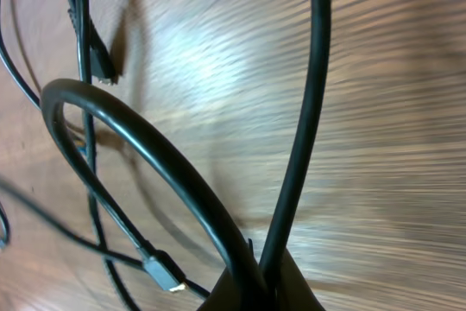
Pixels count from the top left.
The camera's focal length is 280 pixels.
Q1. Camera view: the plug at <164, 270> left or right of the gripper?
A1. left

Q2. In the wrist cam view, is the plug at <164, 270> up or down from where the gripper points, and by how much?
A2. 0.066 m down

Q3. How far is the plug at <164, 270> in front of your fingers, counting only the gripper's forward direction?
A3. 0.055 m

